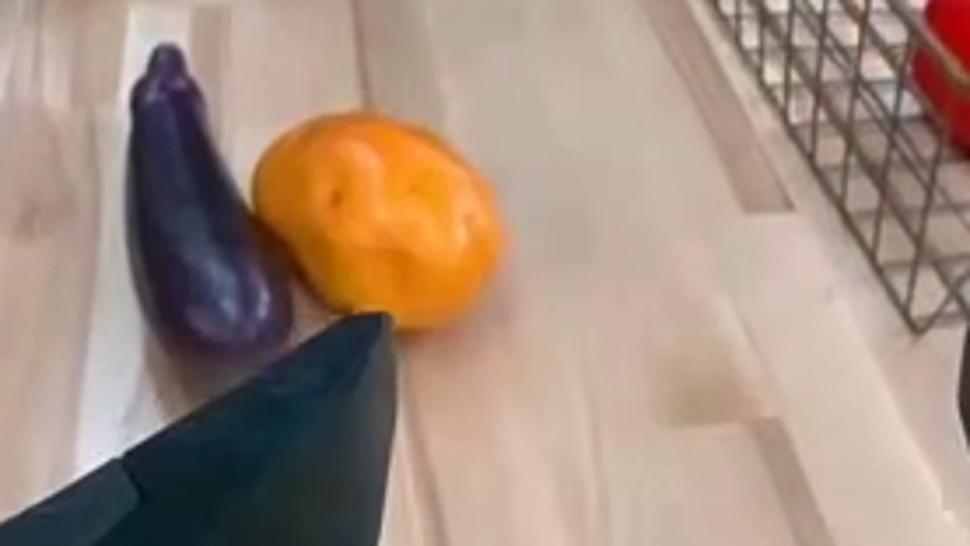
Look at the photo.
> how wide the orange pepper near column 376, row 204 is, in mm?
86
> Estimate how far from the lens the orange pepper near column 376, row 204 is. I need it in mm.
358
